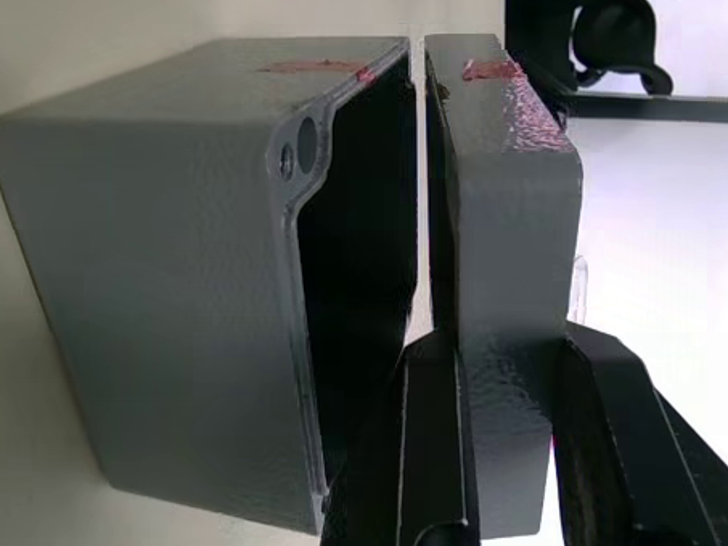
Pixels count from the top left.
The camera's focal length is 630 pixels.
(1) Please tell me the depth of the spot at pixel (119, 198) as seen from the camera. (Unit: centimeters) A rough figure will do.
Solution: 8
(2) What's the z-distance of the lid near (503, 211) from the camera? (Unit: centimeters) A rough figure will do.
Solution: 8
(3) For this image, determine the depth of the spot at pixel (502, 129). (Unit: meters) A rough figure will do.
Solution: 0.09
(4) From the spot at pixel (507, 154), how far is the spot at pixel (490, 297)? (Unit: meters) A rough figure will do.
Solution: 0.02
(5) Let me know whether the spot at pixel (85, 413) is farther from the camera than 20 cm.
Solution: No.
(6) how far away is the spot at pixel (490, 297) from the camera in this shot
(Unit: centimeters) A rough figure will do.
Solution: 8
